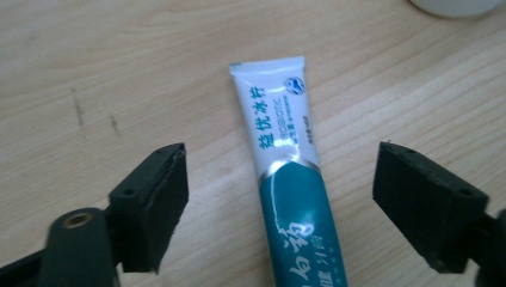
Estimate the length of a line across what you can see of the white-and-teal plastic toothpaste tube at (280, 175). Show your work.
True span ≈ 3.1 cm
Edge pixels: (259, 180), (319, 168)
Apparent span = √((319 - 259)² + (180 - 168)²) = 61 px
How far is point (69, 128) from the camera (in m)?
0.166
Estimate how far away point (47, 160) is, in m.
0.162
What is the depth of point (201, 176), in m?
0.151
